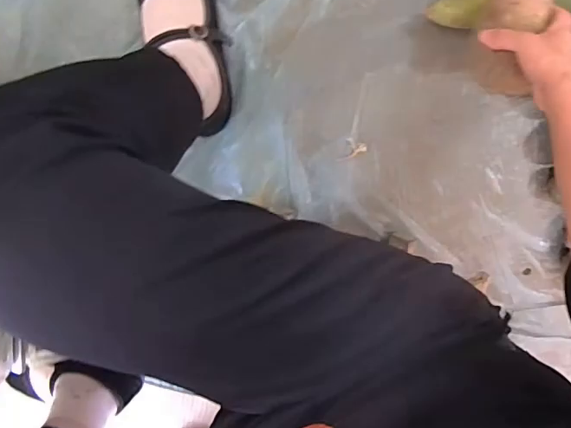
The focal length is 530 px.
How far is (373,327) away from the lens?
0.329 m

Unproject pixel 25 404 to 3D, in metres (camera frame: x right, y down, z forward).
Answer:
(-0.404, 0.279, 0.691)

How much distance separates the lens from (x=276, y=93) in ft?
2.076

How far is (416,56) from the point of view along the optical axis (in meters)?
0.608

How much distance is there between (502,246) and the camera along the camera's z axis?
27.78 inches

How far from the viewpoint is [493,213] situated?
68.8 cm

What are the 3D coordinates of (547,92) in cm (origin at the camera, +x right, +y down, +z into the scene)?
(23.2, -11.0, 42.6)

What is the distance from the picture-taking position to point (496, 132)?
656 millimetres

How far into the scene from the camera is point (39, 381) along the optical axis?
698 mm

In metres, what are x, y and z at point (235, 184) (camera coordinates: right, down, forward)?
(-0.063, -0.037, 0.668)

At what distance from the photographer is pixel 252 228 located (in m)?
0.317

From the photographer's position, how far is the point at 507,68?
1.653 ft
